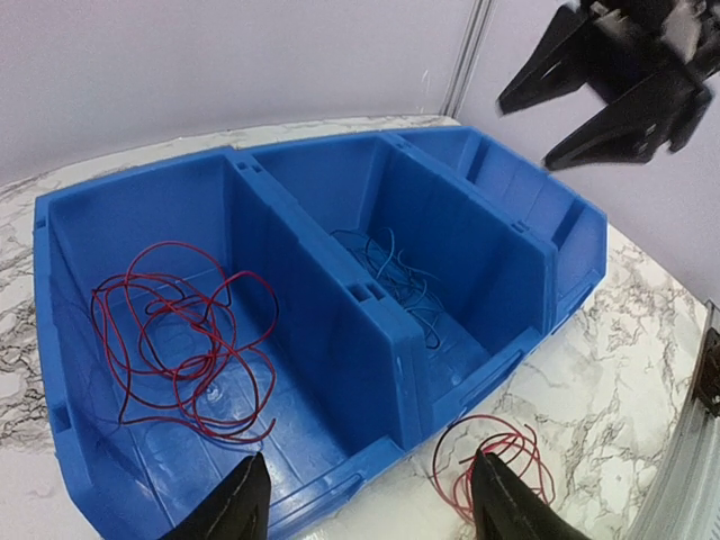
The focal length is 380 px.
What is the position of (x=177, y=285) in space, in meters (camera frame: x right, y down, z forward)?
(-0.160, 0.006, 0.294)

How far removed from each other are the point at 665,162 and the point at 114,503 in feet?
2.694

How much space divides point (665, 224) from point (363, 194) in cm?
59.4

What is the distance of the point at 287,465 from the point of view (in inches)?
8.45

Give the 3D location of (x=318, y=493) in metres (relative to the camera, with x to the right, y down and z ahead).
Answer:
(-0.023, 0.102, 0.159)

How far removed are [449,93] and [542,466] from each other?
0.839 meters

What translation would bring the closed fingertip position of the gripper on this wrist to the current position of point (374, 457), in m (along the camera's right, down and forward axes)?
(0.003, 0.037, 0.084)

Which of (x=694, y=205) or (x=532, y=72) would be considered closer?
(x=532, y=72)

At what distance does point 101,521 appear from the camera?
0.298 ft

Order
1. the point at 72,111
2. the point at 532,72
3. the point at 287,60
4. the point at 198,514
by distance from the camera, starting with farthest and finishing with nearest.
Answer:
the point at 287,60 > the point at 72,111 > the point at 532,72 > the point at 198,514

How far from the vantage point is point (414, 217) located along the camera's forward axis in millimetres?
344

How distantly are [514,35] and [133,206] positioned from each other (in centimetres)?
81.8

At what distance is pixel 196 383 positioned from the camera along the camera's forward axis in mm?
240

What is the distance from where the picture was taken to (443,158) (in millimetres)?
430

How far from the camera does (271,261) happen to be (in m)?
0.240

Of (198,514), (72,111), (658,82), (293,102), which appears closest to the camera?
(198,514)

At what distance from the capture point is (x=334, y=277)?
0.607 ft

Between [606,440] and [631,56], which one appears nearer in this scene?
[631,56]

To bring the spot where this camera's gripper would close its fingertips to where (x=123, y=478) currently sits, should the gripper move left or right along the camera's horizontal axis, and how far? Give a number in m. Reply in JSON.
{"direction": "left", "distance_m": 0.110}

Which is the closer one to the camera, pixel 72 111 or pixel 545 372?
pixel 545 372

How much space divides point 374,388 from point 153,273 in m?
0.206

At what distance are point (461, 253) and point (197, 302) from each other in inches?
8.74

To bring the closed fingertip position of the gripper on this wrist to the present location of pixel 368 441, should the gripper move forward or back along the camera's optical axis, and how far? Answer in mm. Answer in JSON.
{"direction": "forward", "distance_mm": 114}

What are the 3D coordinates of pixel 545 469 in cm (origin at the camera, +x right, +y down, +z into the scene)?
(13.7, 14.7, 24.5)

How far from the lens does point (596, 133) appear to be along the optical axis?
161mm

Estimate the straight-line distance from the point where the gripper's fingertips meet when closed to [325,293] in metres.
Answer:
0.113

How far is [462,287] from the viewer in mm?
323
